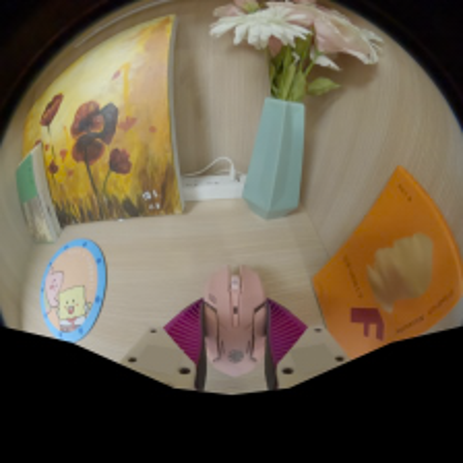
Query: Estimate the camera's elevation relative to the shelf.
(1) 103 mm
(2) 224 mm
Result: 2
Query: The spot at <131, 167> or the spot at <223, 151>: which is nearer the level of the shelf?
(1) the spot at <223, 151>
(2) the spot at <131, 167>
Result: 1
